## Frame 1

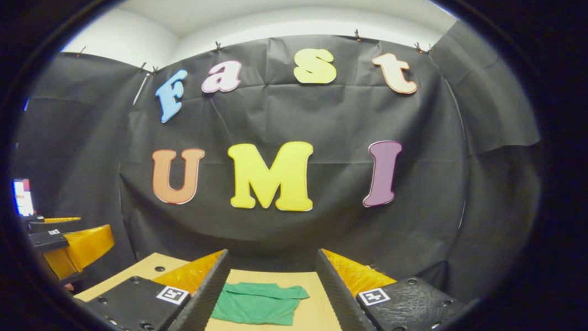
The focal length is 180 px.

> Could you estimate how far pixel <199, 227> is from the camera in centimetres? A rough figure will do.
69 centimetres
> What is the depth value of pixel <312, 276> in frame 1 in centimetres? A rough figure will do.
64 centimetres
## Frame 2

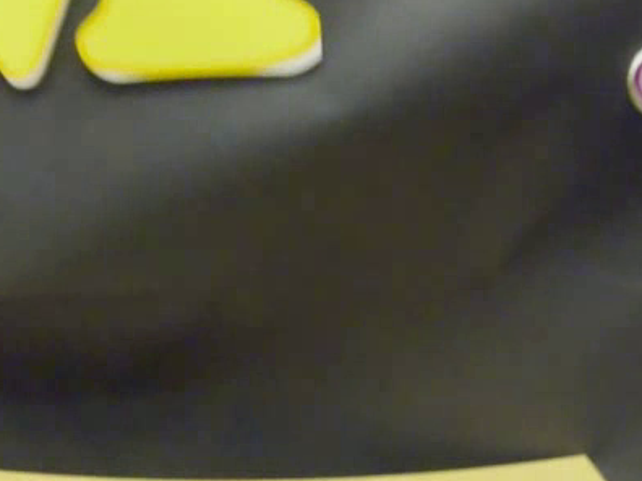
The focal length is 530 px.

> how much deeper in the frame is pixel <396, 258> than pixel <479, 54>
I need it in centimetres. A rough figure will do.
5 centimetres
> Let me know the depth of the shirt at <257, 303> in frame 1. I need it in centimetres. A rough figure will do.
42 centimetres
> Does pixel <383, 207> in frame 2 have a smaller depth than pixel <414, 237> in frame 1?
yep
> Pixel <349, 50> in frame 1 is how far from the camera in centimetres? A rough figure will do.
80 centimetres
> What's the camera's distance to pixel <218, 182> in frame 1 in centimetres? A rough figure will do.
72 centimetres
